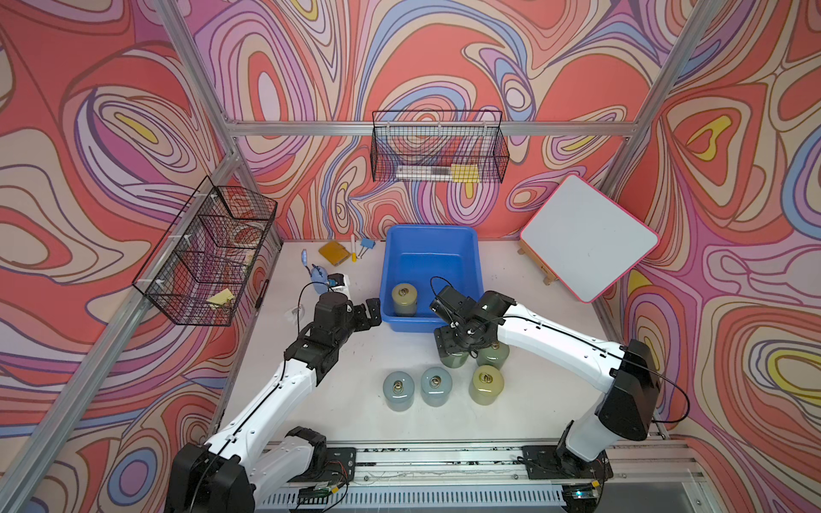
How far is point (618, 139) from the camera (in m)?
0.945
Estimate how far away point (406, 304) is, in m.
0.956
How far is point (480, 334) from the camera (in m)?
0.551
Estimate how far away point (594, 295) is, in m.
0.961
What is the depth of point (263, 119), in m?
0.900
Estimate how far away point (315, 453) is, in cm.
64.7
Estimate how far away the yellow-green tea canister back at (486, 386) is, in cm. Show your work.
Edges: (468, 386), (503, 386)
Actual size ~ 8.8 cm
Size in the image = 503 - 468 = 35 px
Focal length ~ 310 px
Depth = focal length * actual size / size in the image = 310 * 8.8 / 35 = 77.9 cm
